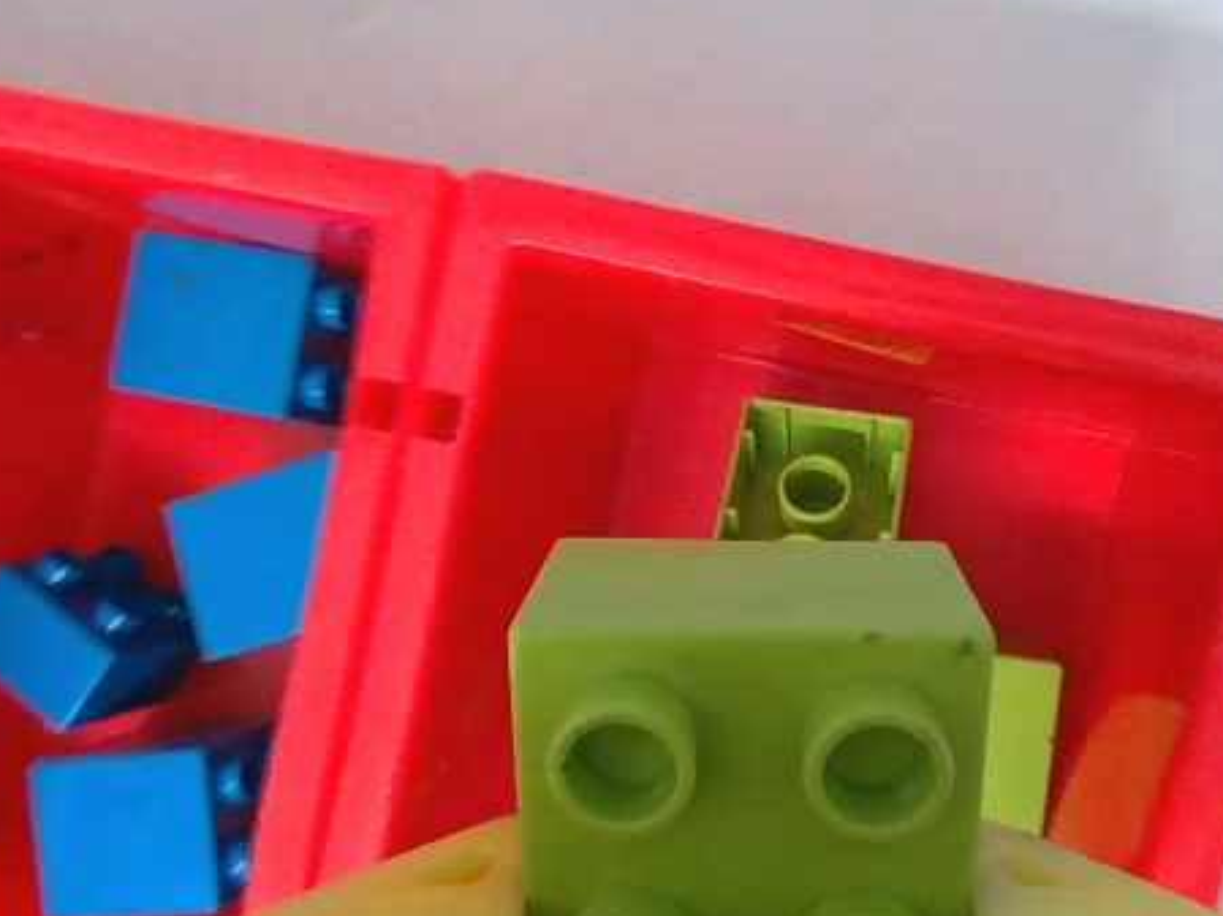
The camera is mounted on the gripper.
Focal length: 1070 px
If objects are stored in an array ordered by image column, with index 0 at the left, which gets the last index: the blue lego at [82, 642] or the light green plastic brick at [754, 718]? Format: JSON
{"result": "the light green plastic brick"}
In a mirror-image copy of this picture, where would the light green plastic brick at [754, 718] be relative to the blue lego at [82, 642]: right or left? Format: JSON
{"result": "left"}
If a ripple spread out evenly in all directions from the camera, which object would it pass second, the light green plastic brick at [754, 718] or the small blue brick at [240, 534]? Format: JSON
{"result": "the small blue brick"}
